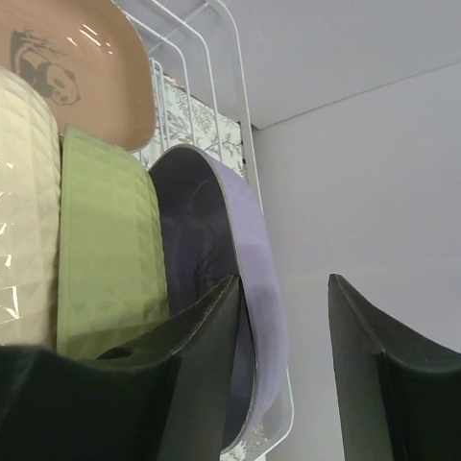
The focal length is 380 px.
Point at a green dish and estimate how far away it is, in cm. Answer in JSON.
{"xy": [109, 250], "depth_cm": 12.2}
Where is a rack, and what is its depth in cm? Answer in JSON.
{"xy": [234, 57], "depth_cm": 38.4}
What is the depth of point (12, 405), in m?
0.032
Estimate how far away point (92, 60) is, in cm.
32.7
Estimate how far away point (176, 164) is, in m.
0.185
